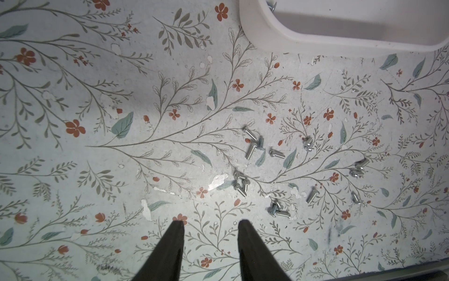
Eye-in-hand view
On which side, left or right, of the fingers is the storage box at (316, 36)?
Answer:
Right
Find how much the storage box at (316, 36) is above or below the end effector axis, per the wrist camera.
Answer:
Up 4.0 inches
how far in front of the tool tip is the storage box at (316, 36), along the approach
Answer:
Around 3.8 inches
